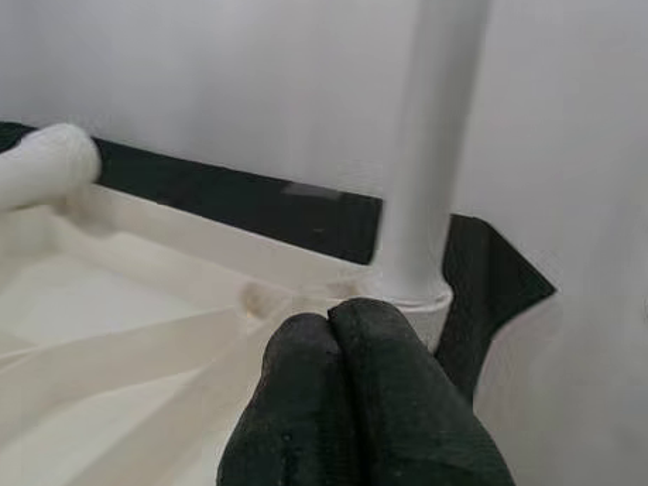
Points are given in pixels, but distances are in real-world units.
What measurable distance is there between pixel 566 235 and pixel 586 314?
0.08m

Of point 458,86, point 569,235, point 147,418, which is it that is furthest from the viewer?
point 569,235

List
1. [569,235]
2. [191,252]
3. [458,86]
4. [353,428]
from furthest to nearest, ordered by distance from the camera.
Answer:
[569,235], [191,252], [458,86], [353,428]

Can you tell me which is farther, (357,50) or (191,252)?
(357,50)

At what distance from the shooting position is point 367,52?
55.8cm

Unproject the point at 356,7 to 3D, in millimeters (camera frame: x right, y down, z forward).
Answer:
(30, -218, 548)

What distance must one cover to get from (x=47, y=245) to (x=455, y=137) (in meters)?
0.29

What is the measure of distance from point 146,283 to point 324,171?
27.8 centimetres

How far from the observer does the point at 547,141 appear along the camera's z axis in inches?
20.36

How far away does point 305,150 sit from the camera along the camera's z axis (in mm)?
617

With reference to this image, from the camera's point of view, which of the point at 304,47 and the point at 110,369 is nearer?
the point at 110,369

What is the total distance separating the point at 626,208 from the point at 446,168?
0.28m

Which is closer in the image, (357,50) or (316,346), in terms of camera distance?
(316,346)

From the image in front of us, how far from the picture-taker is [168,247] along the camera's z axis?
430 mm

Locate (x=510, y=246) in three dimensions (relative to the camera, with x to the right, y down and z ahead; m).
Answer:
(0.164, 0.004, 0.515)

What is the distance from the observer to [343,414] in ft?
0.22

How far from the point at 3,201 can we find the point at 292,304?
0.714 ft

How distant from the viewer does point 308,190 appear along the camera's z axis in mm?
620

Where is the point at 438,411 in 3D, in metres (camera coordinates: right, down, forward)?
(0.013, 0.019, 0.064)

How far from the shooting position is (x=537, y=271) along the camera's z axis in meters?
0.52

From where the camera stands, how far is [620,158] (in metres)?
0.51

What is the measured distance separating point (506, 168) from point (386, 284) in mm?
251

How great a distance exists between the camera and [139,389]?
0.28 meters
